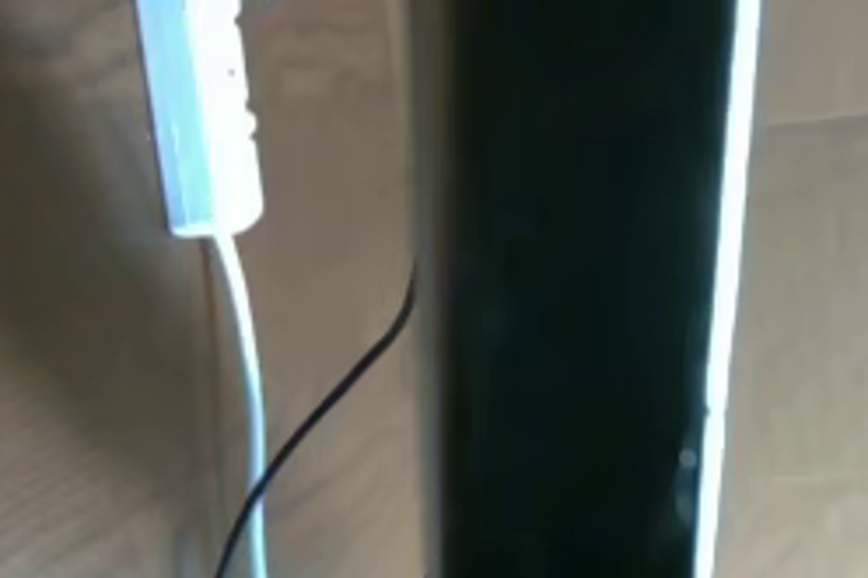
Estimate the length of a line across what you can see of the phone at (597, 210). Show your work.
Actual size: about 1.4 cm
Edges: (421, 210), (743, 210)
Size in the image = 743 - 421 = 322 px
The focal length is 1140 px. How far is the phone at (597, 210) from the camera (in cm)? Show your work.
Depth = focal length * actual size / size in the image = 1140 * 1.4 / 322 = 5.0 cm
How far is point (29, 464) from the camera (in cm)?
38.3
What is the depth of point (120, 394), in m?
0.450
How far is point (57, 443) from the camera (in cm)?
40.1
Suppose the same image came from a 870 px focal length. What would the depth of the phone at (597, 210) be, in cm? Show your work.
Depth = focal length * actual size / size in the image = 870 * 1.4 / 322 = 3.8 cm
